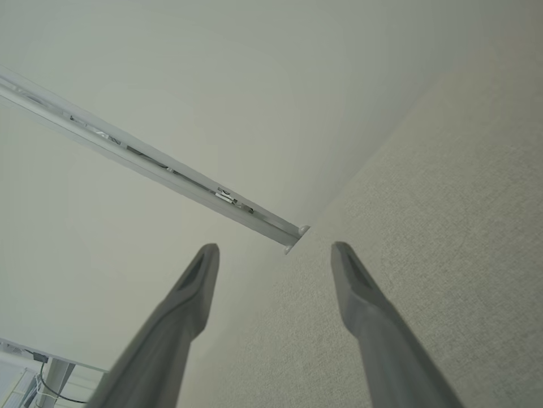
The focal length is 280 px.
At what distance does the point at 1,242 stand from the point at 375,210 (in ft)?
3.404

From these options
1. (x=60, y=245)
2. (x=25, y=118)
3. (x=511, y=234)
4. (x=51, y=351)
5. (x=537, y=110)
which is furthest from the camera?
(x=51, y=351)

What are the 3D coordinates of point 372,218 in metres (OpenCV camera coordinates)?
(0.121, 0.018, 0.333)

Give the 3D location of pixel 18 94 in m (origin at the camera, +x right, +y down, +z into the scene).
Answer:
(-0.556, -0.240, 0.611)

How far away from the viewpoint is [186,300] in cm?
7.7

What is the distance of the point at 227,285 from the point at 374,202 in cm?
67.5

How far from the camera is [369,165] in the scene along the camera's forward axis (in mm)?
422

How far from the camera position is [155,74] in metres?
0.611

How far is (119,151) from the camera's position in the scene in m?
0.691

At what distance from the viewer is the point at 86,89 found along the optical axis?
2.040ft

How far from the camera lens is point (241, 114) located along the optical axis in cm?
65.2

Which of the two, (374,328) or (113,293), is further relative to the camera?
(113,293)

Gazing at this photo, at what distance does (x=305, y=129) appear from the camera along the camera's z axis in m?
0.669

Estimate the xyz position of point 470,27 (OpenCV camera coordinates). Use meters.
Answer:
(0.395, -0.350, 0.561)

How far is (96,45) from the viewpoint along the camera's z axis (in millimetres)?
581

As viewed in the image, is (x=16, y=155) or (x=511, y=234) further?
(x=16, y=155)

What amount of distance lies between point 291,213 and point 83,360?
106.8cm

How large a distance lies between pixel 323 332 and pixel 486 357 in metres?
0.159

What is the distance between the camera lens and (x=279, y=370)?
0.326m

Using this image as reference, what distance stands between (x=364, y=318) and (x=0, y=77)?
0.856 metres

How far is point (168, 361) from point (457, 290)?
0.705ft

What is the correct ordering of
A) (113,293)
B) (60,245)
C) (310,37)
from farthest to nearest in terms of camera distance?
(113,293)
(60,245)
(310,37)

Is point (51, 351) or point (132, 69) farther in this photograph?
point (51, 351)
